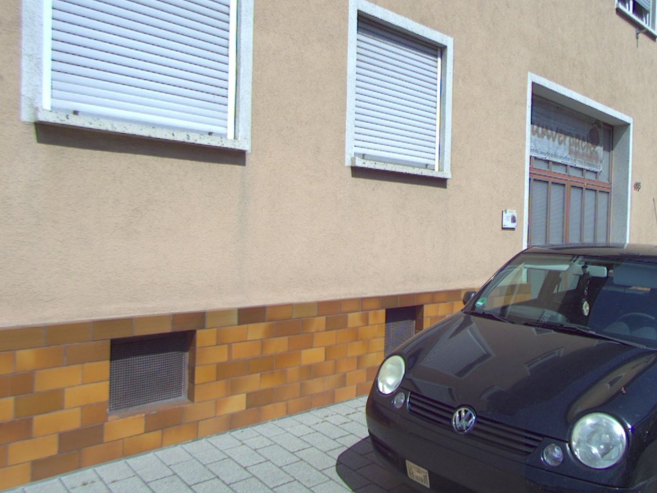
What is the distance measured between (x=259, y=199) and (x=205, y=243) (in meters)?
0.53

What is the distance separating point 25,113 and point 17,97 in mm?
90

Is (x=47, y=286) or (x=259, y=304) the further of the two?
(x=259, y=304)

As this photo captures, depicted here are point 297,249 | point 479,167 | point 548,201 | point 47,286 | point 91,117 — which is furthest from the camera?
point 548,201

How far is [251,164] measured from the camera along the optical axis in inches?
159

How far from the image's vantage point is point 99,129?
3.32 m

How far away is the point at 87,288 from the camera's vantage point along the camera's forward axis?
3.35 metres

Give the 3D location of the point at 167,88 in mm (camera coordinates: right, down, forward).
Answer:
(-1077, -1022, 3685)

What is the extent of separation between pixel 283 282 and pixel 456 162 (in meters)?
2.43

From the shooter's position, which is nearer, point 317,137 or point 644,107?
point 317,137

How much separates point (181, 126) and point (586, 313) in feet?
12.4

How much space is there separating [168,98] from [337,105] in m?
1.44

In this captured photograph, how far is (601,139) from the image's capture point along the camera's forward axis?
8.44 meters

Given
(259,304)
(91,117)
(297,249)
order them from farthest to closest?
(297,249), (259,304), (91,117)

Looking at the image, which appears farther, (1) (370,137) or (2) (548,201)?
(2) (548,201)

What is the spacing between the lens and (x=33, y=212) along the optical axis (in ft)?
10.3

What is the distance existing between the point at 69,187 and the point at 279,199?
147cm

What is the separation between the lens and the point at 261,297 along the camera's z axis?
13.5 feet

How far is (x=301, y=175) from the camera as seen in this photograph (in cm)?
434

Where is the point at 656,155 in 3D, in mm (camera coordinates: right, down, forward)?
(5936, -1575, 9412)

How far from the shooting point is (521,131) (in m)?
6.39

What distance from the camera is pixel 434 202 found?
17.7 ft

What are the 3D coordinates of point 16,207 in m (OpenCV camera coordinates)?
(-1.72, -0.21, 3.08)
